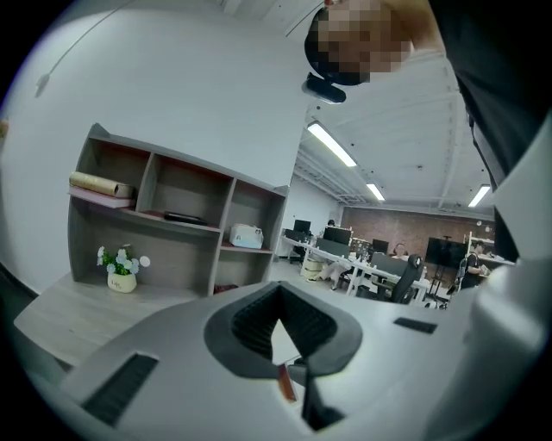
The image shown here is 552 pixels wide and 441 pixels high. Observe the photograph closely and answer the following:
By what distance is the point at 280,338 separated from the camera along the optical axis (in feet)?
1.194

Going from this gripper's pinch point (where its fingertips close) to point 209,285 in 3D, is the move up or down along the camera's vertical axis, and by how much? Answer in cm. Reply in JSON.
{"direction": "down", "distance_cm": 22.8}

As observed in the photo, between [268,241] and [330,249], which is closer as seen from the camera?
[268,241]

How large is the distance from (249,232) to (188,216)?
0.259 meters

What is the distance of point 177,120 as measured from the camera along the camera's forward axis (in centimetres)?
37.8

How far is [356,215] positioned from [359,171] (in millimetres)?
2349

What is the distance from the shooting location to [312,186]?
13.572 feet

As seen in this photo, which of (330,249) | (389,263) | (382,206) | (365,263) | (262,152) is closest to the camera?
(262,152)

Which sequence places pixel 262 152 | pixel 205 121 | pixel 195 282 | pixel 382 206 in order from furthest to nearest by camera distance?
pixel 382 206
pixel 262 152
pixel 195 282
pixel 205 121

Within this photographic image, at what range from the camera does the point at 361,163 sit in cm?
243.1

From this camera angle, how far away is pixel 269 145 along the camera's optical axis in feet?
2.076

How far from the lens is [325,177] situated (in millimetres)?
3618

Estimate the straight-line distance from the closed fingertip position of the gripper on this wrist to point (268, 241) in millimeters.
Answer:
527

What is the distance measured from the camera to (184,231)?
0.478 m

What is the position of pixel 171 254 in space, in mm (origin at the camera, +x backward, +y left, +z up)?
(-454, 445, -148)

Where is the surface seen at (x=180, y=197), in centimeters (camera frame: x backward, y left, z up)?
(-45.8, 39.0, 9.2)

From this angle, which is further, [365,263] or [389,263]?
[365,263]

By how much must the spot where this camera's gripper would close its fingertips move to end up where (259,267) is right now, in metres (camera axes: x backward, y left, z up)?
(-0.541, 0.094, -0.197)

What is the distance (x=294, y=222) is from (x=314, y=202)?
1.044 metres

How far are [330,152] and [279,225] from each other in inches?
101.66

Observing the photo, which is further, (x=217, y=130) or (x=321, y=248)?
(x=321, y=248)

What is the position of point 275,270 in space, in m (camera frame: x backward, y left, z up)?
(-2.858, 0.002, -1.180)

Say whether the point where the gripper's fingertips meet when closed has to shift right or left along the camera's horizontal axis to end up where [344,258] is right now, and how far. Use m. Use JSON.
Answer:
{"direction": "right", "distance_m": 1.212}

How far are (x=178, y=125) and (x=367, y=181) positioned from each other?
397.9cm

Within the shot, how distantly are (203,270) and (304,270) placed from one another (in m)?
2.674

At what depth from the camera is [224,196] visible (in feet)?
1.731

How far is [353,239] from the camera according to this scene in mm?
2149
